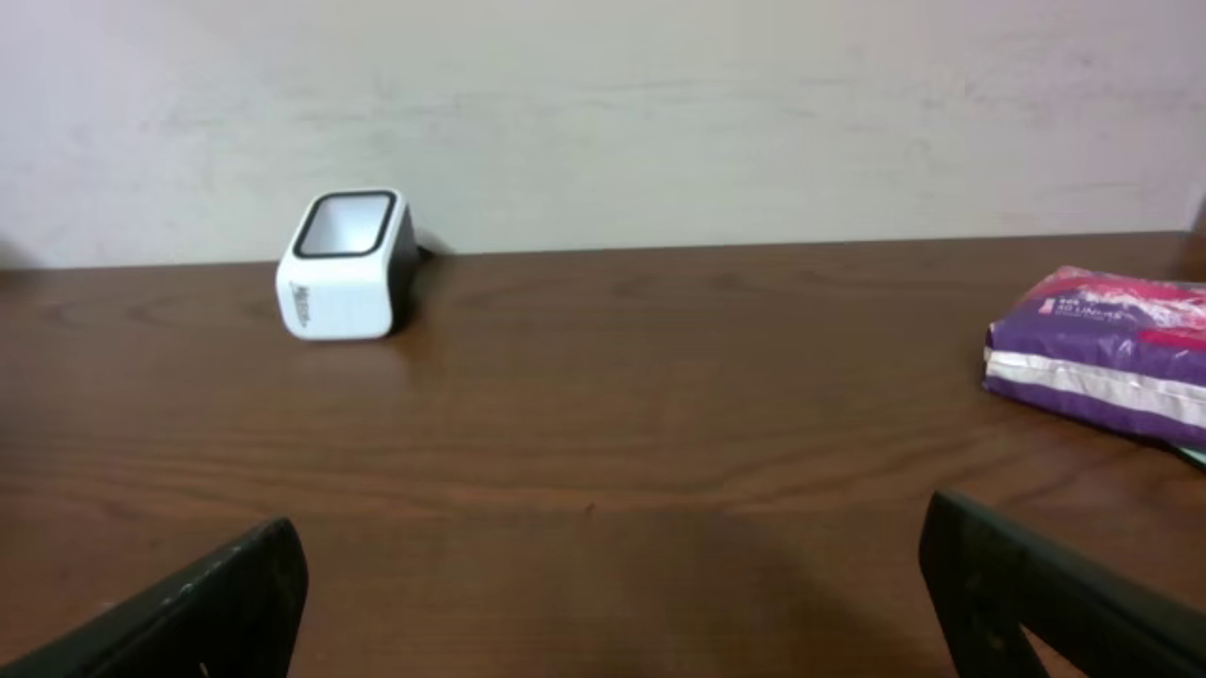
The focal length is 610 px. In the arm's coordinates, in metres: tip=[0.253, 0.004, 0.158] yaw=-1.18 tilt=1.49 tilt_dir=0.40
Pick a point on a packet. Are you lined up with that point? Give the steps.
Packet: at (1101, 349)
Going straight down, the gripper lands: below the picture
Error right in the picture ≈ 0.271 m
Error up in the picture ≈ 0.227 m
Picture right, in the arm's axes = (cos(yaw), sin(yaw)) = (cos(-1.18), sin(-1.18)) = (0.381, -0.925)
Picture up, in the arm's axes = (-sin(yaw), cos(yaw)) = (0.925, 0.381)
Move = error right × picture right + error up × picture up = 0.271 × (0.381, -0.925) + 0.227 × (0.925, 0.381) = (0.313, -0.164) m
Target = tip + move = (0.253, 0.004) + (0.313, -0.164) = (0.566, -0.160) m
Distance to move = √(0.313² + (-0.164)²) = 0.353 m
Lined up (within 0.02 m)? 0.353 ≥ 0.02, so no
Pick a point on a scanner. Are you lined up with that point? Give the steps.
Scanner: at (347, 262)
Going straight down, the gripper lands: below the picture
Error right in the picture ≈ -0.192 m
Error up in the picture ≈ 0.350 m
Picture right, in the arm's axes = (cos(yaw), sin(yaw)) = (cos(-1.18), sin(-1.18)) = (0.381, -0.925)
Picture up, in the arm's axes = (-sin(yaw), cos(yaw)) = (0.925, 0.381)
Move = error right × picture right + error up × picture up = -0.192 × (0.381, -0.925) + 0.350 × (0.925, 0.381) = (0.251, 0.311) m
Target = tip + move = (0.253, 0.004) + (0.251, 0.311) = (0.504, 0.315) m
Distance to move = √(0.251² + 0.311²) = 0.400 m
Lined up (within 0.02 m)? 0.400 ≥ 0.02, so no
